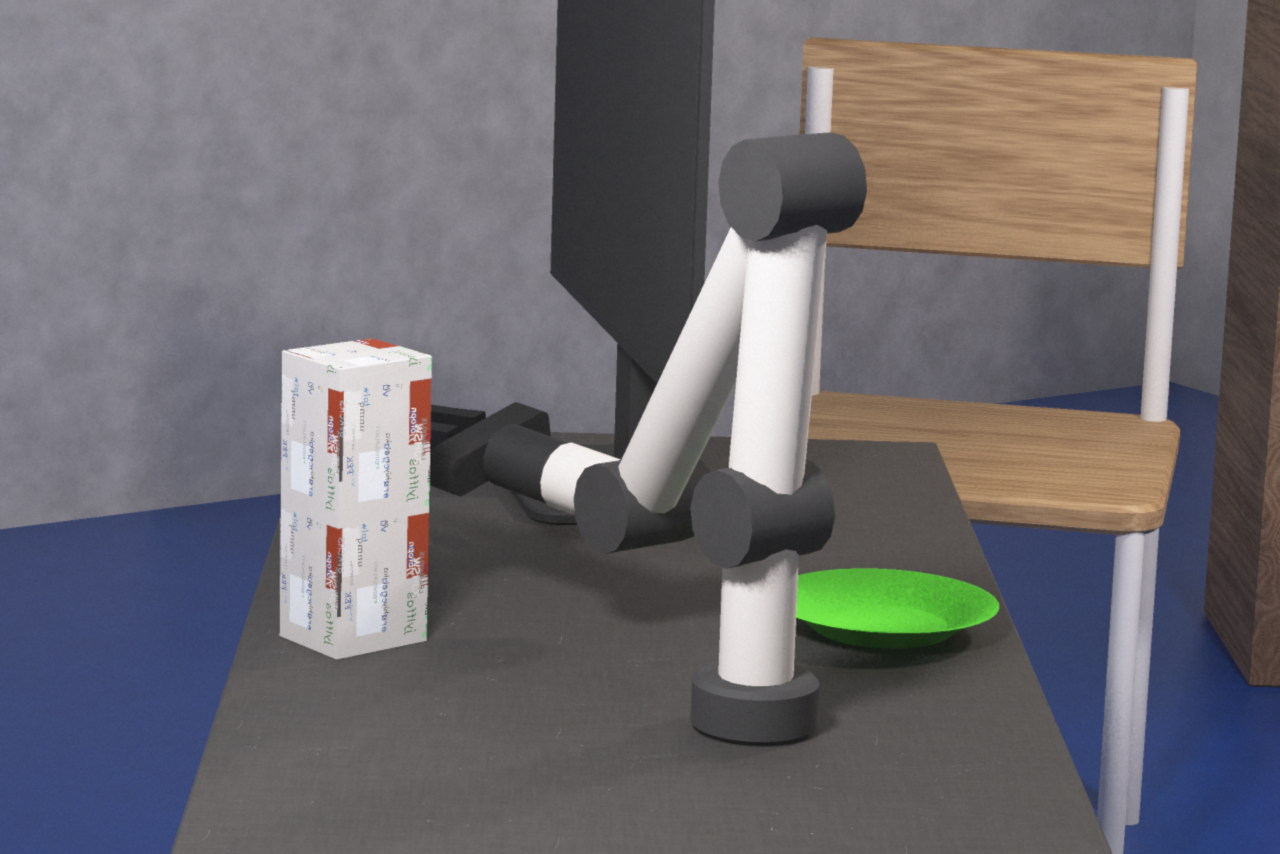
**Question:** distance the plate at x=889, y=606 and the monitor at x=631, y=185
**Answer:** About 0.4 m, straight-line.

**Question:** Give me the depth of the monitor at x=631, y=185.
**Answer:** Its depth is about 2.7 m.

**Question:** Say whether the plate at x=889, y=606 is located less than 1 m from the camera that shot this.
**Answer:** No

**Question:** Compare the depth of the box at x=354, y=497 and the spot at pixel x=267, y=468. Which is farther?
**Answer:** The spot at pixel x=267, y=468, by depth.

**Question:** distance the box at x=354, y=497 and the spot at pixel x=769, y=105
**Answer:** Roughly 3.3 m.

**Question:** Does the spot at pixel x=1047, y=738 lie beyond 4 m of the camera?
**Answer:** No

